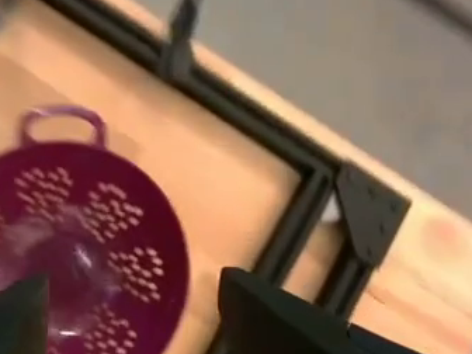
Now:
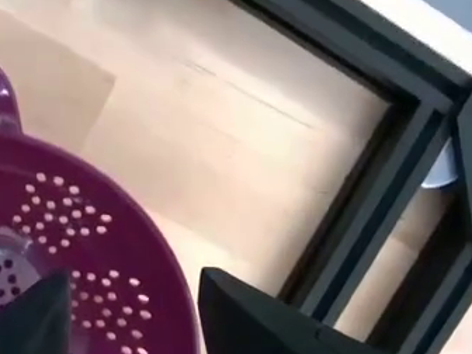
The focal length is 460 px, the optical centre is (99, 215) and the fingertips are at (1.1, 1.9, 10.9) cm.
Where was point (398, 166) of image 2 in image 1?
[304, 207]
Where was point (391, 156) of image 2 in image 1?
[301, 202]
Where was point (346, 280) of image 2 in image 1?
[276, 278]
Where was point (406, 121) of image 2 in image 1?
[308, 181]
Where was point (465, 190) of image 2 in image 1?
[347, 224]
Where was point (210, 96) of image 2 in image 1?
[197, 162]
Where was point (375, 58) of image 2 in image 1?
[289, 147]
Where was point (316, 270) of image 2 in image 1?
[261, 272]
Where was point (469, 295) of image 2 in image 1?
[357, 292]
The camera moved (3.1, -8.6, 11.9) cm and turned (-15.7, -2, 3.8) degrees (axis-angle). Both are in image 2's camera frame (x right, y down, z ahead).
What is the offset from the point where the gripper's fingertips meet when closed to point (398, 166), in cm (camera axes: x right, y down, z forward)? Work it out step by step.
In image 1: (304, 207)
Lens distortion: small
Without the rotation = (304, 207) rotated by (15.7, 2, -3.8) degrees = (329, 60)
Parallax in y = 60 - 166 = -106 px
Pixels from centre = 60 - 215 = -155 px
Depth = (focal length * move down - pixels from centre * move ahead) / parallax = (460 * (-8.6) - (-155) * 11.9) / (-106) = (-3956 - (-1844.5)) / (-106) = -2111.5 / (-106) = 19.9 cm
Right of the camera = (x - centre x) * depth / focal length = (398 - 99) * 19.9 / 460 = 12.9 cm
Down from the camera = (y - centre y) * depth / focal length = (166 - 215) * 19.9 / 460 = -2.1 cm
Offset = (right, down, depth) - fingertips = (12.9, -2.1, 19.9) - (1.1, 1.9, 10.9) = (11.8, -4.0, 9.0) cm
Between the fingers? no
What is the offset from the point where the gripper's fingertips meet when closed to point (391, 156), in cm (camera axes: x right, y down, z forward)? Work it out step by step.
In image 1: (301, 202)
Lens distortion: small
Without the rotation = (301, 202) rotated by (15.7, 2, -3.8) degrees = (326, 55)
Parallax in y = 55 - 156 = -101 px
Pixels from centre = 55 - 215 = -160 px
Depth = (focal length * move down - pixels from centre * move ahead) / parallax = (460 * (-8.6) - (-160) * 11.9) / (-101) = (-3956 - (-1904)) / (-101) = -2052 / (-101) = 20.3 cm
Right of the camera: about 13.0 cm
Down from the camera: about -2.6 cm
Offset = (right, down, depth) - fingertips = (13.0, -2.6, 20.3) - (1.1, 1.9, 10.9) = (11.9, -4.5, 9.4) cm
Between the fingers? no
